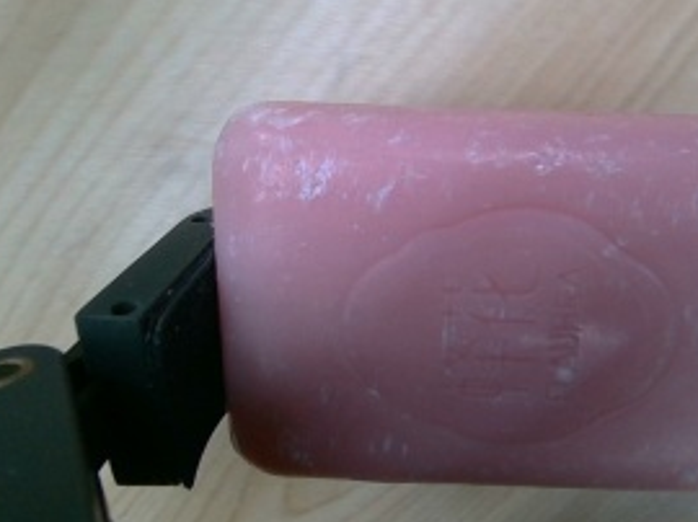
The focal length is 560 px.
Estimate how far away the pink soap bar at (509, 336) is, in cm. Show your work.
Physical size ≈ 5.0 cm
Edge pixels: (505, 481), (517, 114)
Size in the image = √((517 - 505)² + (481 - 114)²) = 367 px
Depth = focal length × physical size / size in the image = 560 × 5.0 / 367 = 7.6 cm
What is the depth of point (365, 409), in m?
0.076
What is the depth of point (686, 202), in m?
0.067
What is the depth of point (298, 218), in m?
0.070
